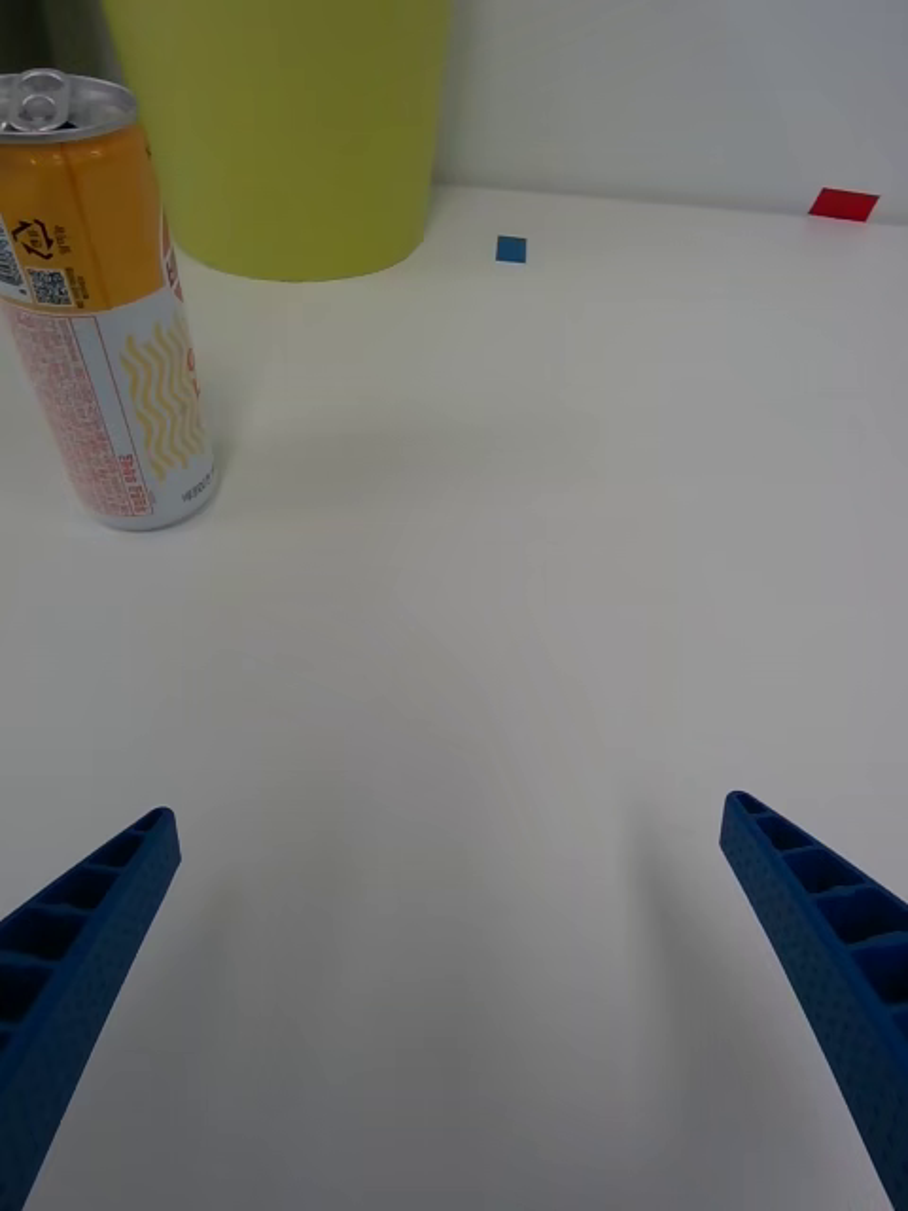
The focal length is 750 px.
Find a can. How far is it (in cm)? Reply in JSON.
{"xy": [103, 315], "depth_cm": 21.0}
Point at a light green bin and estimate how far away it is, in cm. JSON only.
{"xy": [284, 133], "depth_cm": 36.0}
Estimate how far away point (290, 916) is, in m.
0.188
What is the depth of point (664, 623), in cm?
26.4
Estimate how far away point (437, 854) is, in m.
0.202
